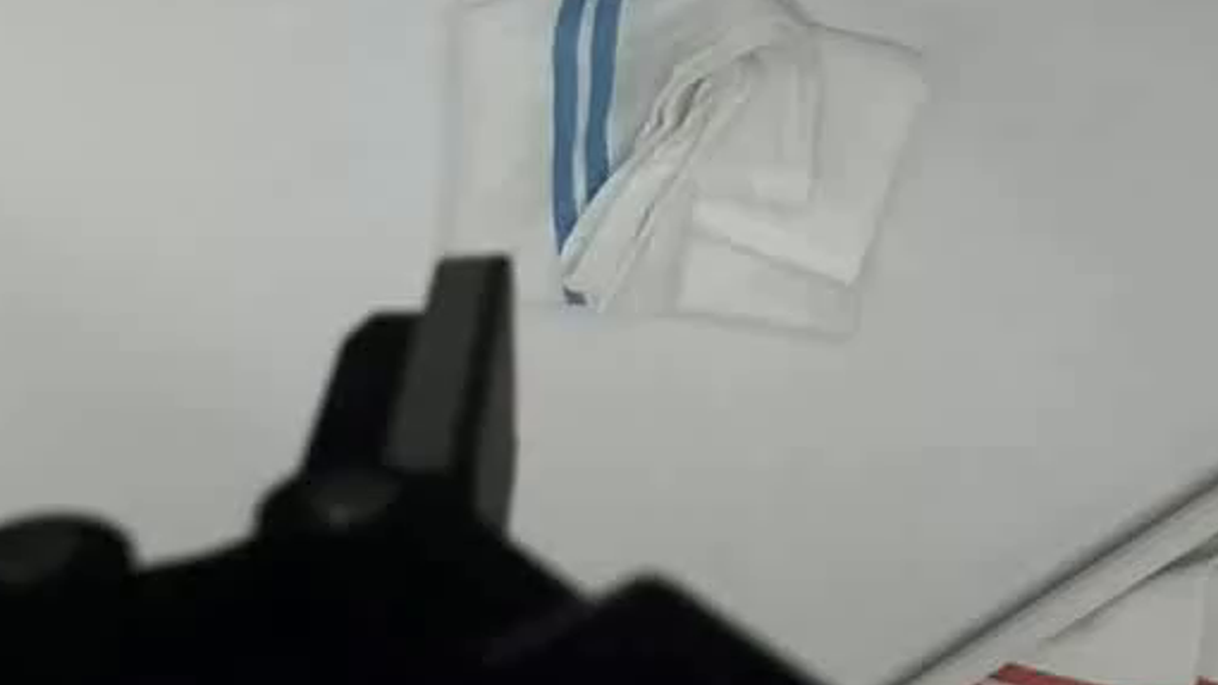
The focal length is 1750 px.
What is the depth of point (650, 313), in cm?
76.7
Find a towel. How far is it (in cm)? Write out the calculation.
Pixel: (681, 125)
Endpoints: (458, 121), (900, 164)
Size in pixels = sqrt((900 - 458)^2 + (164 - 121)^2) = 444 px
Physical size: about 18.2 cm
Distance = focal length * physical size / size in pixels = 1750 * 18.2 / 444 = 71.7 cm
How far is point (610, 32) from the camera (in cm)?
68.4
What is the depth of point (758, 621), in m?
0.853
